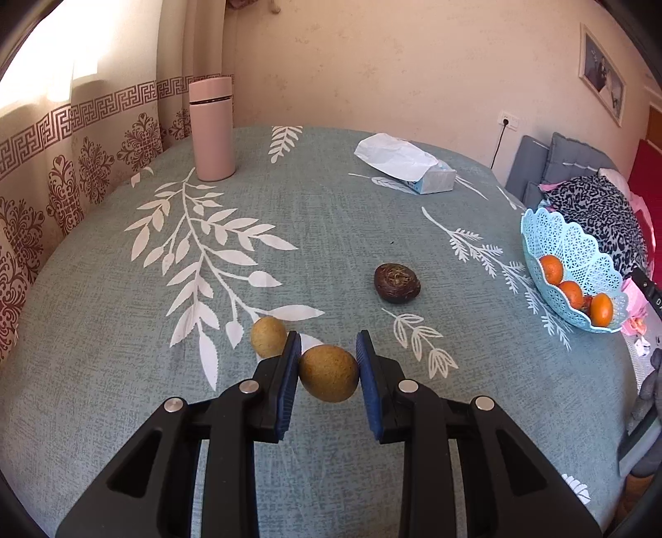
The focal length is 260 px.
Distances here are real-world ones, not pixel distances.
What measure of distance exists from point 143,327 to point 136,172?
1.489ft

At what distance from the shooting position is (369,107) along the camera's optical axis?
1047 millimetres

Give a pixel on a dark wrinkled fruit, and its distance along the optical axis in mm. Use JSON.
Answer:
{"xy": [397, 282], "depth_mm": 205}

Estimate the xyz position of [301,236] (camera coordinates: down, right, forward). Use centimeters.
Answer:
(-3.9, -2.8, 26.6)

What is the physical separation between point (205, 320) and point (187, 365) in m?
0.041

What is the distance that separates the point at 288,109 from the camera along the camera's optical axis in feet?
3.333

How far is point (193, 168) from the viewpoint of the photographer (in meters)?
0.381

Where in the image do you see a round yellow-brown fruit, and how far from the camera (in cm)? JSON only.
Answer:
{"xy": [329, 373], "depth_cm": 10.3}

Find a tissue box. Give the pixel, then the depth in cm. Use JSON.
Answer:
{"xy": [408, 168], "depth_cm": 34.7}

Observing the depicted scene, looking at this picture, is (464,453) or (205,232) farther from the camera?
(205,232)

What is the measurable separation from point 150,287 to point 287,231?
0.152 m

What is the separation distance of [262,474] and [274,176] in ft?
1.191

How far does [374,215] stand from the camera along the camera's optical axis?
1.011ft

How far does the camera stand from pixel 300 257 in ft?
0.804

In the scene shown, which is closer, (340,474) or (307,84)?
(340,474)

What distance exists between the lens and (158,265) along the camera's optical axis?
0.695ft

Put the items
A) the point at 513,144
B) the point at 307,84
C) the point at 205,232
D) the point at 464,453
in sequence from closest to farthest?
1. the point at 464,453
2. the point at 205,232
3. the point at 307,84
4. the point at 513,144

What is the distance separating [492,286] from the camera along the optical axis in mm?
240

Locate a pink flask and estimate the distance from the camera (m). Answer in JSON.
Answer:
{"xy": [212, 128], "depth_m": 0.296}

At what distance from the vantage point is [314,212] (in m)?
0.299

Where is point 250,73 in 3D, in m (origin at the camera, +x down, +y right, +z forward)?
(-0.912, -0.356, 0.860)
